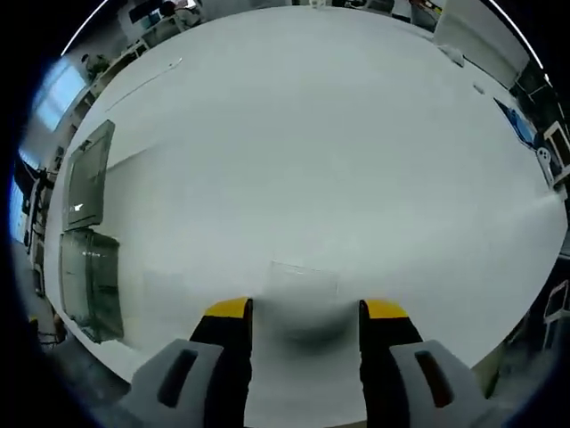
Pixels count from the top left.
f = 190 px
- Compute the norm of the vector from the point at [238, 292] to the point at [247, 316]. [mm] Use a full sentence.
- Taking depth into account, the point at [238, 292] and the point at [247, 316] are 44 mm apart.
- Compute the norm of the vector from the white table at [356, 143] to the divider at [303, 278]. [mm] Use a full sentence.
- Taking depth into account, the white table at [356, 143] and the divider at [303, 278] are 126 mm apart.
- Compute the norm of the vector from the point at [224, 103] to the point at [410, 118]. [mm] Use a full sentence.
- Taking depth into account, the point at [224, 103] and the point at [410, 118] are 220 mm apart.
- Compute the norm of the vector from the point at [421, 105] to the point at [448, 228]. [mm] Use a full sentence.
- Taking depth into account, the point at [421, 105] and the point at [448, 228] are 171 mm apart.
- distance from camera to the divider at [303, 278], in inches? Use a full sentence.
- The range from the camera to the divider at [303, 278] is 5.0 in.
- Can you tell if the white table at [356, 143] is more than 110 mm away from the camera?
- Yes.
